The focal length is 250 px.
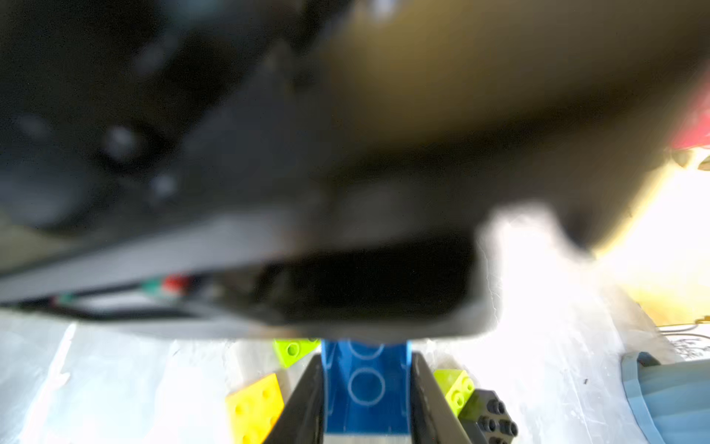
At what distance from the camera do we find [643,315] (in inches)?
21.24

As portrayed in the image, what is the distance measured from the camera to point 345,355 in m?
0.093

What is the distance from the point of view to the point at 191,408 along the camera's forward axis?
6.22 inches

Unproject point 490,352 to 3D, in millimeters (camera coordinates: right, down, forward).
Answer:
(149, 141, 293)

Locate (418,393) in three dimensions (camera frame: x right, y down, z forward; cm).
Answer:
(1.7, 4.8, 7.5)

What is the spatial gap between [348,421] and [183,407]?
0.136 metres

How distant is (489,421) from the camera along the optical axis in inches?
7.47

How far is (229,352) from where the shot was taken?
0.583 ft

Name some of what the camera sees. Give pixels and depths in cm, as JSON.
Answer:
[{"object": "blue lego brick", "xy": [365, 384], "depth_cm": 9.0}]

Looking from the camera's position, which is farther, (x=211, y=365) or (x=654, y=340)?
(x=654, y=340)

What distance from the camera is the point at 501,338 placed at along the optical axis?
310 millimetres

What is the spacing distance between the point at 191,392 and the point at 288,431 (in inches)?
5.77

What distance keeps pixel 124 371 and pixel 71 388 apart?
0.071 feet

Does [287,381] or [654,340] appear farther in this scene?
[654,340]

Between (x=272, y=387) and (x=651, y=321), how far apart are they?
77.5 centimetres

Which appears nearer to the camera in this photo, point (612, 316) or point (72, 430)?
point (72, 430)

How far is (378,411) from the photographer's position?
0.088 meters

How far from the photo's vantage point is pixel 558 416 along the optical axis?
30.4 cm
